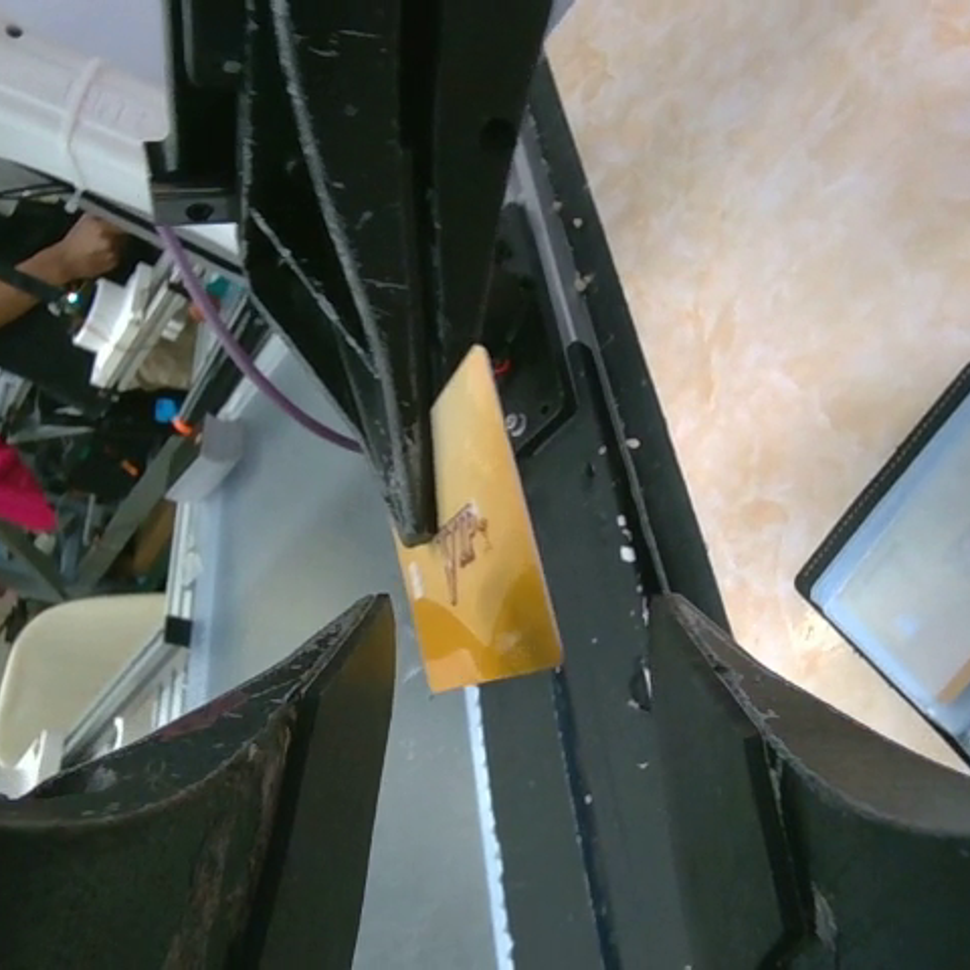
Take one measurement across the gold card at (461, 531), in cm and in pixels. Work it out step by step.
Actual span ≈ 5.5 cm
Edges: (432, 411), (498, 678)
Span in the image = √((498 - 432)² + (678 - 411)²) = 275 px
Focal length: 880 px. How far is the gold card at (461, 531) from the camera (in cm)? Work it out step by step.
Distance = focal length × actual span / span in the image = 880 × 5.5 / 275 = 17.6 cm
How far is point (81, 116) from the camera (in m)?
0.398
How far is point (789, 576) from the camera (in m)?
0.337
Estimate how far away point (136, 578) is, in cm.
322.2
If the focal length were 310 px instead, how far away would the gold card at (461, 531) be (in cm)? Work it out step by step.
Distance = focal length × actual span / span in the image = 310 × 5.5 / 275 = 6.2 cm
